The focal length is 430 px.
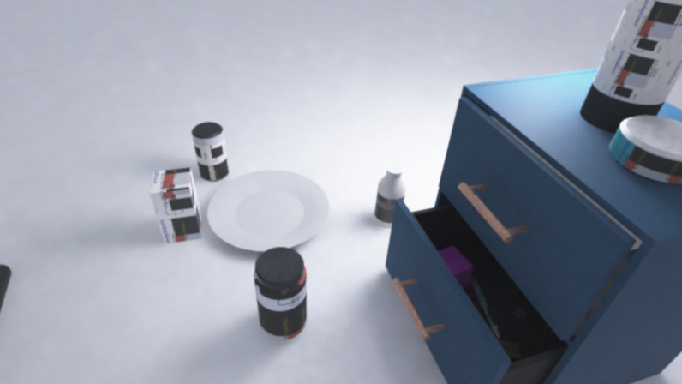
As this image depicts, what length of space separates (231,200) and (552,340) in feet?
2.085

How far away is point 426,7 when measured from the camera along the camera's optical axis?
2.039 meters

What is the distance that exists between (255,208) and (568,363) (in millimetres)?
606

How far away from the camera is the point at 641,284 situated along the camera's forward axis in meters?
0.422

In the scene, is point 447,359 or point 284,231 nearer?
point 447,359

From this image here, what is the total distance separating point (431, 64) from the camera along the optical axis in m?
1.513

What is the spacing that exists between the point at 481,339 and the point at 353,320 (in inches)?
9.60

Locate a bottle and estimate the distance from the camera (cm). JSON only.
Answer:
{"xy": [389, 195], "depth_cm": 81.3}

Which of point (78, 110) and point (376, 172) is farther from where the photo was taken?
point (78, 110)

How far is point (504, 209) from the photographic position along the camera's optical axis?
541 mm

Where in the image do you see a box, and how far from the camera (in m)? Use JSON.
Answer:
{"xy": [176, 205], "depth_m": 0.754}

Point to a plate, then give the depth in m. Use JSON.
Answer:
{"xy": [268, 210], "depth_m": 0.886}

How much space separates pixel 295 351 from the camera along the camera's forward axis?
653 millimetres

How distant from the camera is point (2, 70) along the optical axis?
134.9cm

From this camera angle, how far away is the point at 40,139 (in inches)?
41.59

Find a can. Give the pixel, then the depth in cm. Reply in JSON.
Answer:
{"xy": [211, 151], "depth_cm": 90.1}

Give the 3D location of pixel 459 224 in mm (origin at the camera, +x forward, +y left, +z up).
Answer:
(755, -206, -56)

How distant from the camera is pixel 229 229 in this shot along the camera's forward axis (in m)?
0.828

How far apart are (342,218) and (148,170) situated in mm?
473

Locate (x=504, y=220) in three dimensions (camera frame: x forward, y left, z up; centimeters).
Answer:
(54.5, -20.4, -3.6)

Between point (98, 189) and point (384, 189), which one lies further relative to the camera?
point (98, 189)
